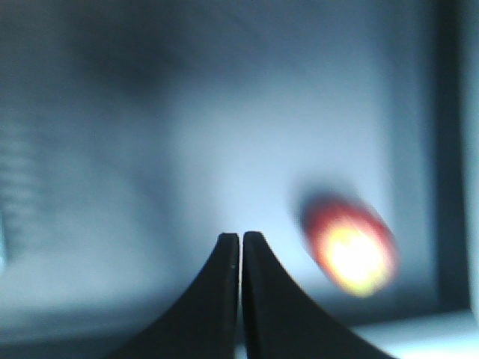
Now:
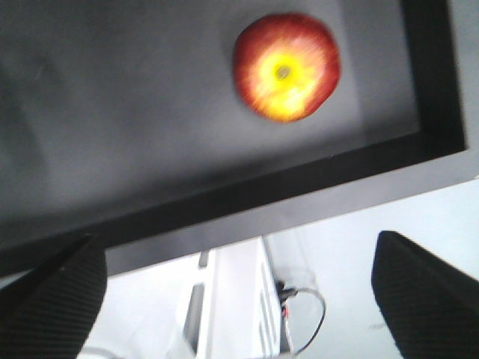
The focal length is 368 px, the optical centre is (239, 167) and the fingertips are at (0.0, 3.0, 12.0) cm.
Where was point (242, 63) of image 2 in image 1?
[317, 229]
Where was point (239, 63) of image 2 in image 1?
[314, 227]
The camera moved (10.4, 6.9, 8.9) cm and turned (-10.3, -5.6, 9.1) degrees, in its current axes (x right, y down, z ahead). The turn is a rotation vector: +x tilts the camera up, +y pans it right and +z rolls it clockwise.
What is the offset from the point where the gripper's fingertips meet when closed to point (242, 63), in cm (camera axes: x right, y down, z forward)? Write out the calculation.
Same point in image 1: (317, 229)
Lens distortion: small
With the camera's turn undone = (317, 229) rotated by (10.3, 5.6, -9.1) degrees = (358, 147)
Parallax in x = 358 - 242 = 116 px
Pixels from centre = 358 - 239 = 119 px
Depth = (focal length * move right - pixels from centre * move ahead) / parallax = (368 * 10.4 - 119 * 8.9) / 116 = (3827.2 - 1059.1) / 116 = 2768.1 / 116 = 23.9 cm
Right of the camera = (x - centre x) * depth / focal length = (242 - 239) * 23.9 / 368 = 0.2 cm
Down from the camera = (y - centre y) * depth / focal length = (63 - 167) * 23.9 / 368 = -6.8 cm
From the fingertips = (right, down, depth) - fingertips = (0.2, -6.8, 23.9) - (0.0, 3.0, 12.0) = (0.2, -9.8, 11.9) cm
Is that point where the fingertips would close? no
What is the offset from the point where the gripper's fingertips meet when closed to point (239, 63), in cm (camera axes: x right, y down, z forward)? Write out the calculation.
Same point in image 1: (314, 227)
Lens distortion: small
With the camera's turn undone = (314, 227) rotated by (10.3, 5.6, -9.1) degrees = (355, 146)
Parallax in x = 355 - 239 = 116 px
Pixels from centre = 355 - 239 = 116 px
Depth = (focal length * move right - pixels from centre * move ahead) / parallax = (368 * 10.4 - 116 * 8.9) / 116 = (3827.2 - 1032.4) / 116 = 2794.8 / 116 = 24.1 cm
Right of the camera = (x - centre x) * depth / focal length = (239 - 239) * 24.1 / 368 = 0.0 cm
Down from the camera = (y - centre y) * depth / focal length = (63 - 167) * 24.1 / 368 = -6.8 cm
From the fingertips = (right, down, depth) - fingertips = (0.0, -6.8, 24.1) - (0.0, 3.0, 12.0) = (0.0, -9.8, 12.1) cm
Is that point where the fingertips would close? no
